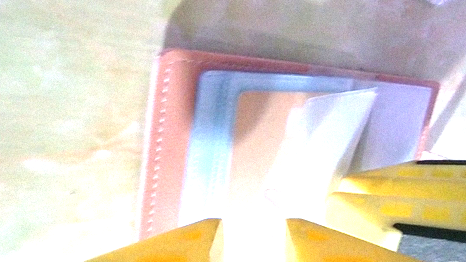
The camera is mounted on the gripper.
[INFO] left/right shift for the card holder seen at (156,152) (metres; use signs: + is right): -0.029
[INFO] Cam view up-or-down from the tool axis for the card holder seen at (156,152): up
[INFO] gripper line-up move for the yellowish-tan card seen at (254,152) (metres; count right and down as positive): [+0.000, -0.005]
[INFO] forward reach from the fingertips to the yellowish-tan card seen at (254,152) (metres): 0.023
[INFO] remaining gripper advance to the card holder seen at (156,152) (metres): 0.012
